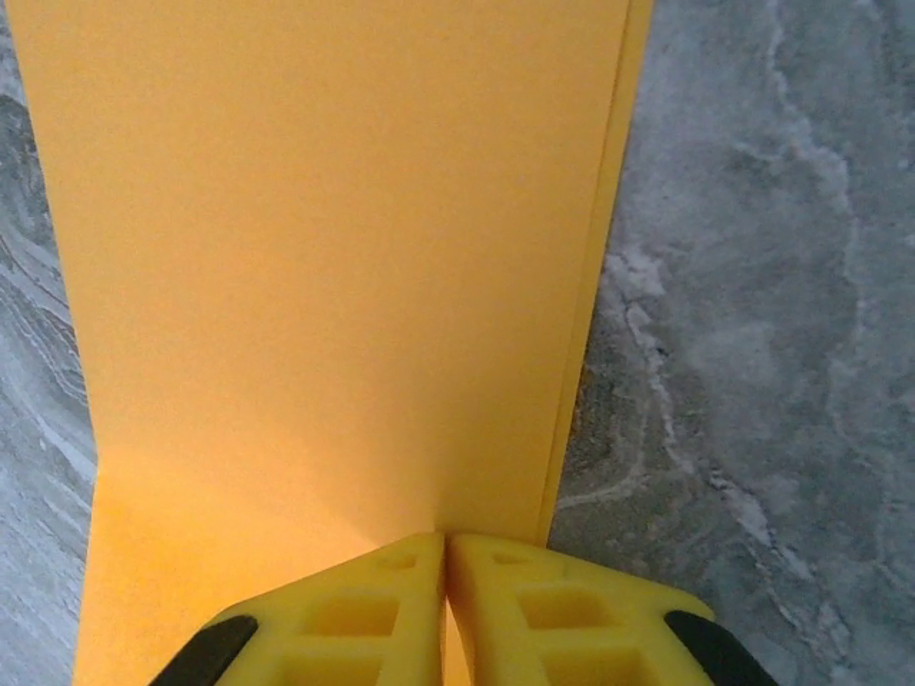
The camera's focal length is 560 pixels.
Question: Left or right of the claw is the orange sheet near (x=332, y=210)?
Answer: left

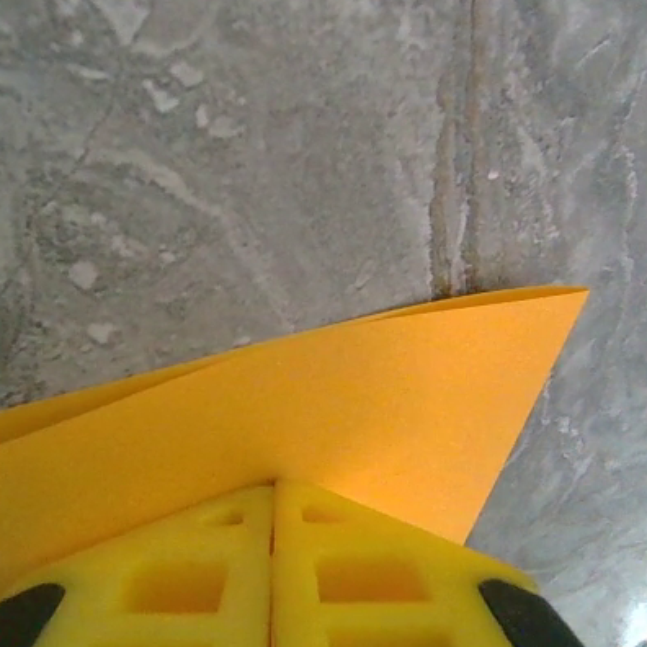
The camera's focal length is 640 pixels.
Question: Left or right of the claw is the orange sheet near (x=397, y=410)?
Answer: right

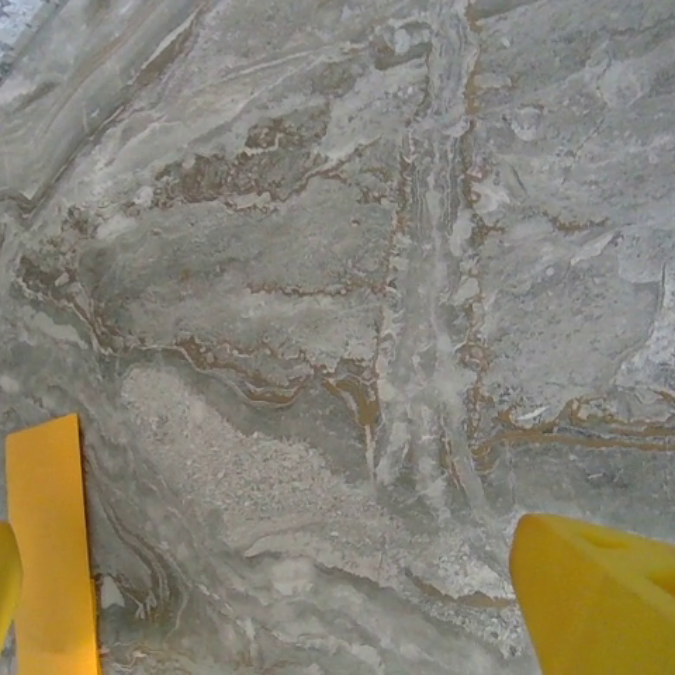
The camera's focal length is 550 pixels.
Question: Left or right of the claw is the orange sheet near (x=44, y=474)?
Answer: left

